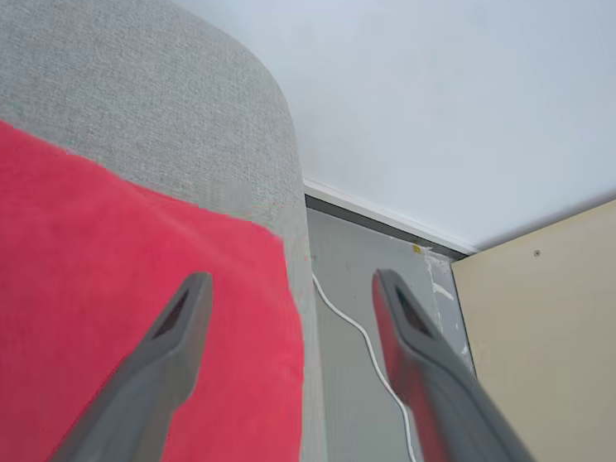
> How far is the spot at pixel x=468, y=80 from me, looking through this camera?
Approximately 51.9cm.
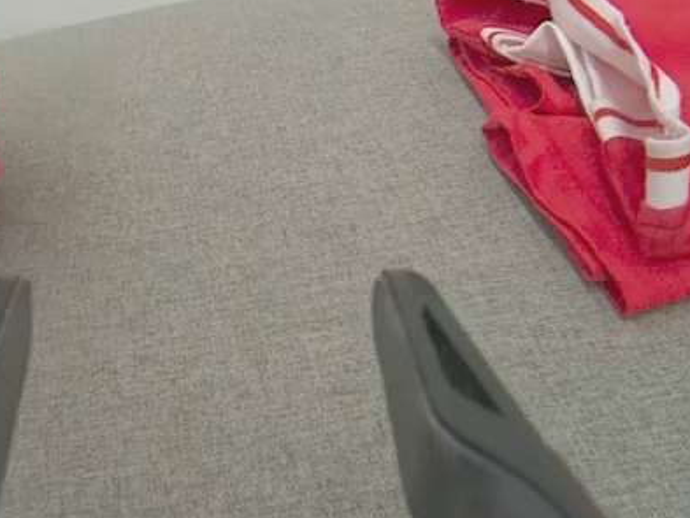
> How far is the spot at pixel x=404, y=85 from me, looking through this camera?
Approximately 34.2cm.
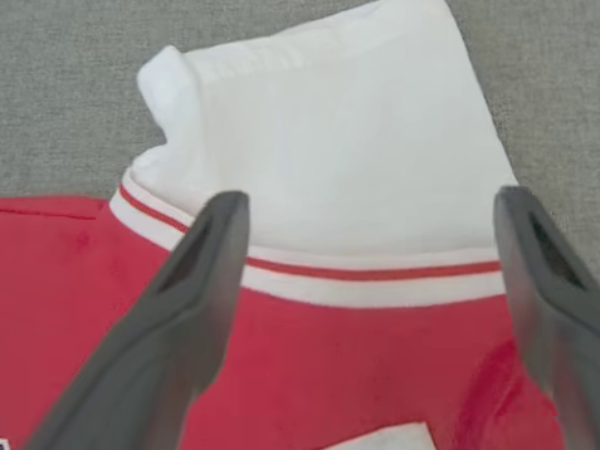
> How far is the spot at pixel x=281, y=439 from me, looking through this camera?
Approximately 20.7cm.
